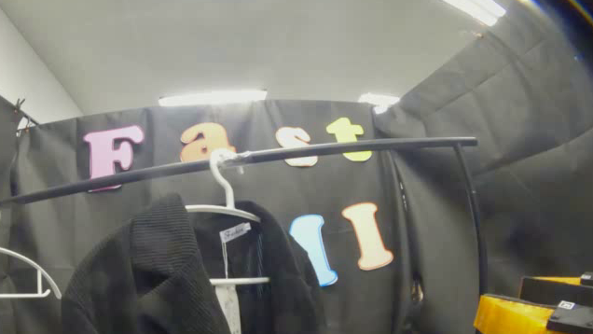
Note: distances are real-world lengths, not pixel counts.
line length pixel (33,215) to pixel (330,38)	9 ft
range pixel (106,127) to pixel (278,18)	6 ft
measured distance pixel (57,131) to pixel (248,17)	6 ft
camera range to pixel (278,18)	8 ft
